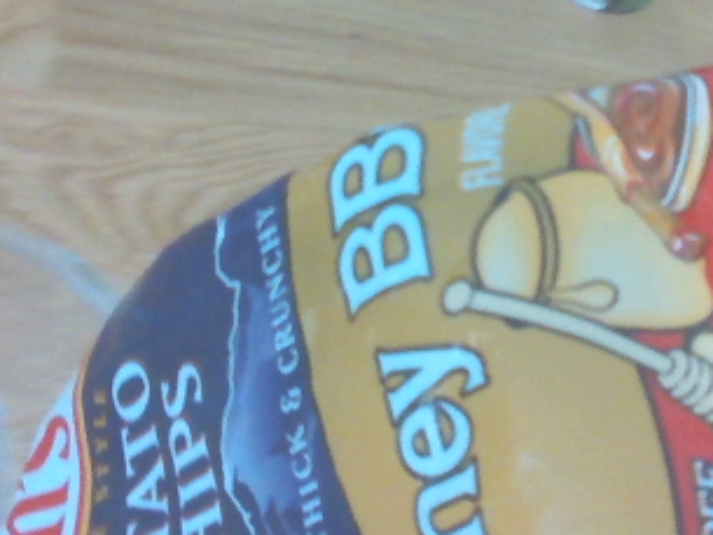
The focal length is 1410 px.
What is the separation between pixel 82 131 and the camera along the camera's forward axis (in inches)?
16.73

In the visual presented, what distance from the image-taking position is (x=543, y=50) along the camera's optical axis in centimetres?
51.6

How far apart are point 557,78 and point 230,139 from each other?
0.135 m

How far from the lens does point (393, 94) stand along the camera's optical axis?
1.572ft

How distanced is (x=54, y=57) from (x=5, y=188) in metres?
0.047

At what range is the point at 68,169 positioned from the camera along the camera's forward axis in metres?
0.419

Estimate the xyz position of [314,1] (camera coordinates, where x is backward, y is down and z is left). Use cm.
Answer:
(-47.9, -9.1, 1.4)

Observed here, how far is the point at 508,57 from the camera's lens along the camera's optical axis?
507 mm

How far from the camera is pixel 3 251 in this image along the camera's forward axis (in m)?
0.401

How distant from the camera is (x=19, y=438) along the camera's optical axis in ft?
1.256

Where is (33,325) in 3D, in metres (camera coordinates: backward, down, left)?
(-0.397, 0.016, 0.088)

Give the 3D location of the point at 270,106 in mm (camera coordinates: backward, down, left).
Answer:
(-456, -52, 28)

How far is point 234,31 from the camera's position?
1.513ft

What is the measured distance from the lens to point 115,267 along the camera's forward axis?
41.3cm

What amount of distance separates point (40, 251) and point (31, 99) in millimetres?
48
